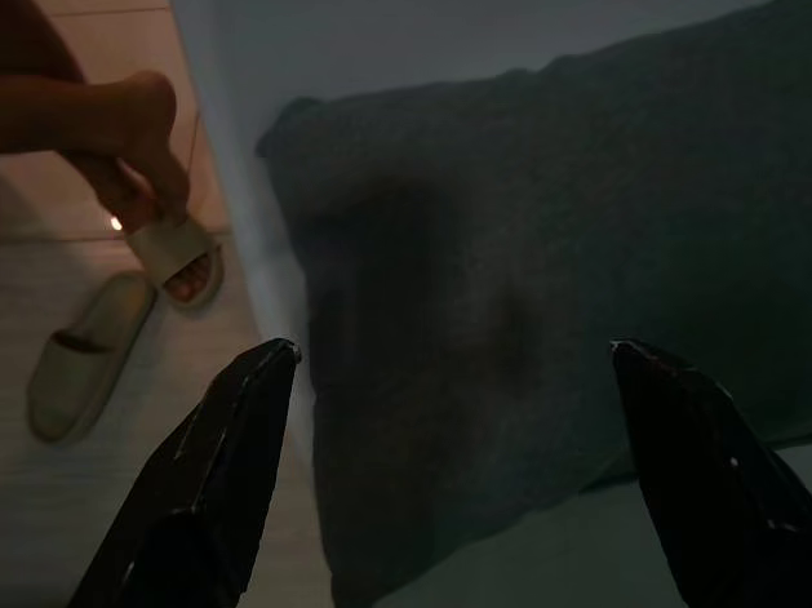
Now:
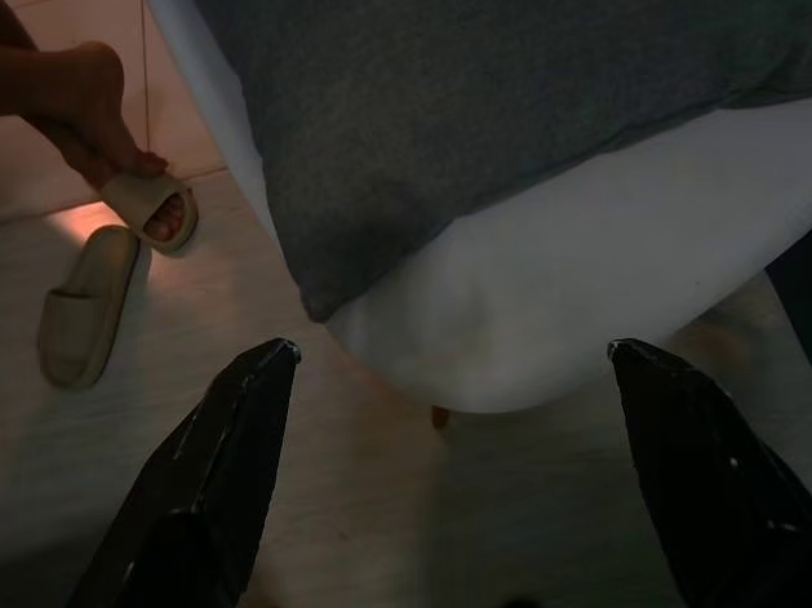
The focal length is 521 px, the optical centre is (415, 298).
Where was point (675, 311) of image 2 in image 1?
out of view
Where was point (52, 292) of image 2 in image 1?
[55, 336]
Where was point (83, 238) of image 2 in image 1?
[100, 278]
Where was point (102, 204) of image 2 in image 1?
[126, 247]
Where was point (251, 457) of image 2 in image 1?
on the gripper
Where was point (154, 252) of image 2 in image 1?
[170, 309]
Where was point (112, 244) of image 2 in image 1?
[128, 293]
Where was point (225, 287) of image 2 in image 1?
hidden
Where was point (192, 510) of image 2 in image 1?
on the gripper
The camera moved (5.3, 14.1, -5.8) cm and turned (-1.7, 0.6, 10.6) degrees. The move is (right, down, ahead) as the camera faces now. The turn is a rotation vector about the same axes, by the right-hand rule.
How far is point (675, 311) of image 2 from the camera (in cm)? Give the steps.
In image 1: out of view, so can't triangulate
Depth ≈ 35.5 cm
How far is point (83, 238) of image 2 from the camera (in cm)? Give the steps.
In image 1: (100, 278)
Lens distortion: small
Without the rotation = (100, 278) rotated by (1.7, -0.6, -10.6) degrees = (93, 322)
Disparity in y = 322 - 238 = 84 px
Pixels from centre = 322 - 298 = 24 px
Depth = (focal length × move down - pixels from centre × move ahead) / disparity = (521 × 14.1 - 24 × (-5.8)) / 84 = (7346.1 - (-139.2)) / 84 = 7485.3 / 84 = 89.1 cm
